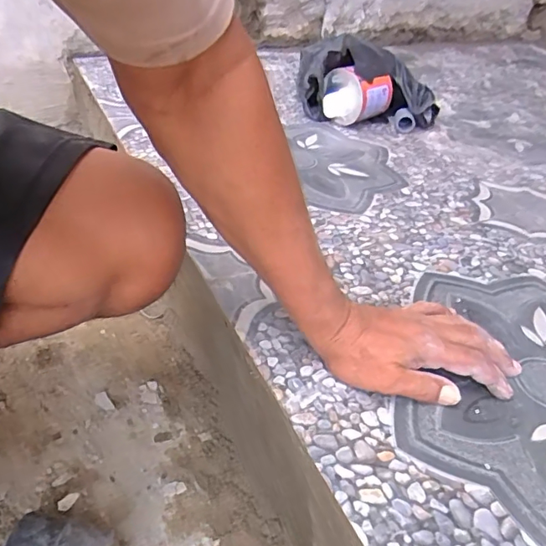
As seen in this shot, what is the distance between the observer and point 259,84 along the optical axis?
1.183ft

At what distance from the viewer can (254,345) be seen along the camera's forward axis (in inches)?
19.36

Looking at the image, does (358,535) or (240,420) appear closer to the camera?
(358,535)

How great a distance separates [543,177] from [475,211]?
0.696ft

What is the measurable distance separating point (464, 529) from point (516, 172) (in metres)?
0.669

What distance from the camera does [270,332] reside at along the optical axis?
509 mm

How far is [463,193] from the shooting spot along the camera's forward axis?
31.14 inches

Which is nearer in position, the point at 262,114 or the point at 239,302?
the point at 262,114

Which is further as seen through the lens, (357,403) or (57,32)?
(57,32)

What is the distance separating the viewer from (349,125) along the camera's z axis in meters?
0.963

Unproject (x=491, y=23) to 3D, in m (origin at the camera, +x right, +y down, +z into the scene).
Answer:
(0.706, -0.806, 1.670)

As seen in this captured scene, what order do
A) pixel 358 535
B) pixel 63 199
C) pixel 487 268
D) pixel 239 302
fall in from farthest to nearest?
1. pixel 487 268
2. pixel 239 302
3. pixel 63 199
4. pixel 358 535

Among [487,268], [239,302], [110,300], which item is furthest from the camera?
[487,268]

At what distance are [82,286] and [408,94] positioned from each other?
757mm

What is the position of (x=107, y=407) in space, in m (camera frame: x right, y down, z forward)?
(-0.205, 0.167, 0.641)

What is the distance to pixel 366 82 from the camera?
91.7 centimetres

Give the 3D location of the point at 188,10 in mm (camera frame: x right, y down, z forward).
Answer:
(-48, -151, 296)

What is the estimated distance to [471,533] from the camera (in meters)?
0.364

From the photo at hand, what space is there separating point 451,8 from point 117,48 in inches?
61.57

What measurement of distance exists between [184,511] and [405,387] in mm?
283

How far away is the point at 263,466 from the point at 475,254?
372mm

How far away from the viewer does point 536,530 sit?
0.369m

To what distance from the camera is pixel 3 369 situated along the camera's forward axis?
668 mm
